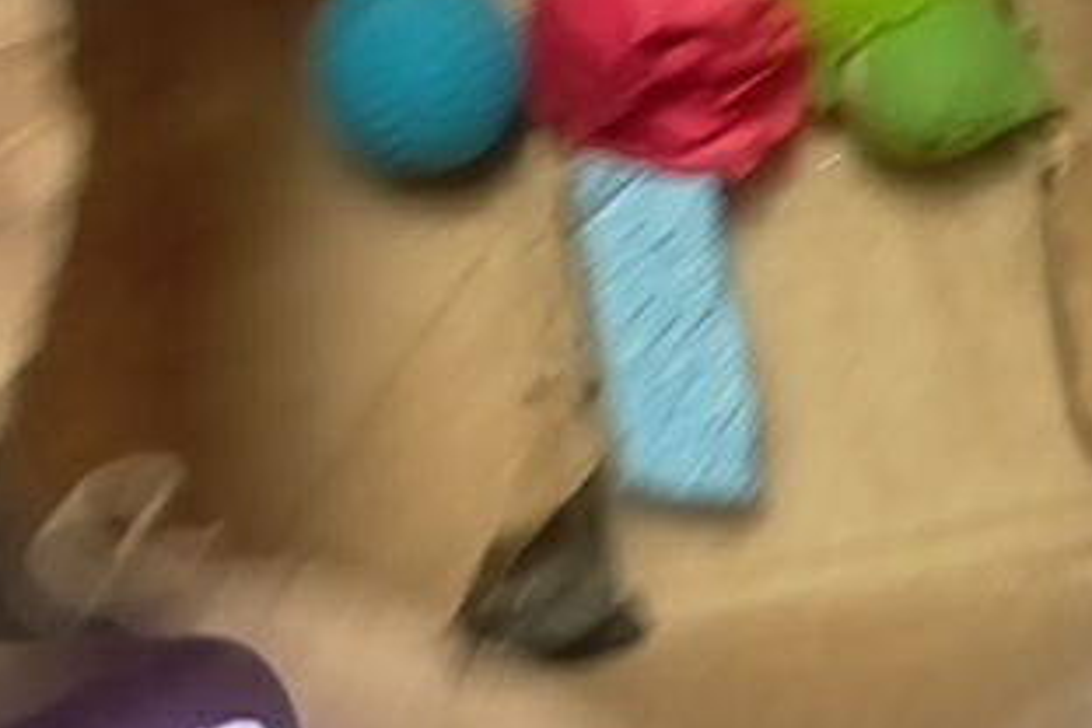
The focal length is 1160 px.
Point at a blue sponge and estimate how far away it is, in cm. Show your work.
Position in the image: (652, 229)
Edges: (640, 164), (693, 506)
Apparent size = √((693 − 640)² + (506 − 164)²) = 346 px
Physical size ≈ 6.8 cm
Depth = focal length × physical size ÷ apparent size = 1160 × 6.8 ÷ 346 = 22.8 cm
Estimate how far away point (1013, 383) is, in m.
0.246
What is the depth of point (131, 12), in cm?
24.9
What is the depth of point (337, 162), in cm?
24.8
